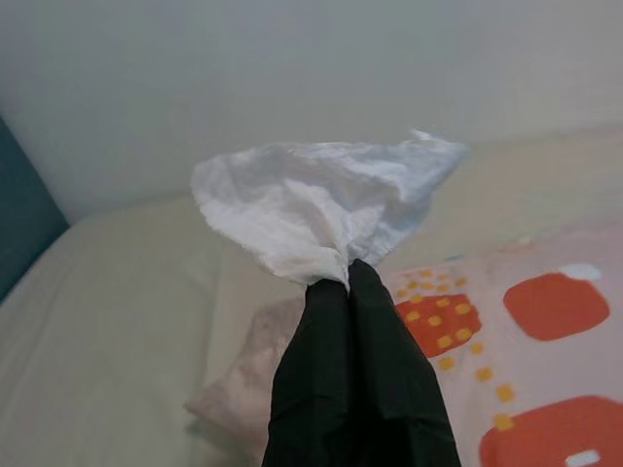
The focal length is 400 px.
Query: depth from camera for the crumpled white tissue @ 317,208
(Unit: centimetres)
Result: ~11.3 cm
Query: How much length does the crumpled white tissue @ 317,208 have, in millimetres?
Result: ~67 mm
